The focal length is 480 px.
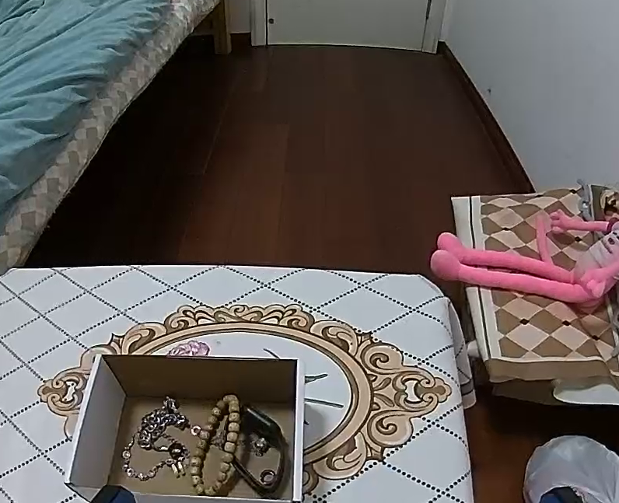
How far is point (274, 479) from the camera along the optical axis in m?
0.364

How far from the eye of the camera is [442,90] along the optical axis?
197.8cm

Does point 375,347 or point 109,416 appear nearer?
point 109,416

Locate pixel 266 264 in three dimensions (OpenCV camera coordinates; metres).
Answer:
(-0.105, 0.031, 1.178)

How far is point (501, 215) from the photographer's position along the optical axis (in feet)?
3.178

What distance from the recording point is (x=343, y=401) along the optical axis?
424 millimetres

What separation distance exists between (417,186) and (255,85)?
90.9cm

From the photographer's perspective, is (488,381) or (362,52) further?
(362,52)

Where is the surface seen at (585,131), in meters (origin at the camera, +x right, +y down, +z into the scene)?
(0.654, -0.324, 1.008)

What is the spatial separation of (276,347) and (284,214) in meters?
0.872

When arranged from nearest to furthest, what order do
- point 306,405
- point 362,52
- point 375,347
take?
1. point 306,405
2. point 375,347
3. point 362,52

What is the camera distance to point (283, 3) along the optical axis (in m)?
2.164

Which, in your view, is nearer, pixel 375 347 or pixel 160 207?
pixel 375 347

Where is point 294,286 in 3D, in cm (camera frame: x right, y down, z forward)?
(-1.7, 3.8, 52.7)

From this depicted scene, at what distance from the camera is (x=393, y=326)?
0.488 meters

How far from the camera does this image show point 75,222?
130.9 centimetres

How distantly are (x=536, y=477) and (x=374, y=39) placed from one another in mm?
2194

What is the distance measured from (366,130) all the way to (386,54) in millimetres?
840

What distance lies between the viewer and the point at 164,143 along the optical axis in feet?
5.277

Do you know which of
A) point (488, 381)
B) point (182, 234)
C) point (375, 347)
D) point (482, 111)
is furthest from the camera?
point (482, 111)

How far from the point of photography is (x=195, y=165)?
1.497 meters

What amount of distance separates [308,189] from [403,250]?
1.160 ft

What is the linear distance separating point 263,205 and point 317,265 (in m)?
0.278
